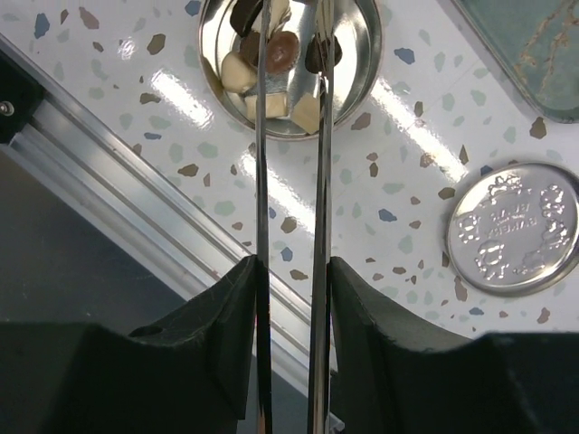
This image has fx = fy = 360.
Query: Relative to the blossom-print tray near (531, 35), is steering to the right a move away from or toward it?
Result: toward
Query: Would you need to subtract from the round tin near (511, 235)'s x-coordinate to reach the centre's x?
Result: yes
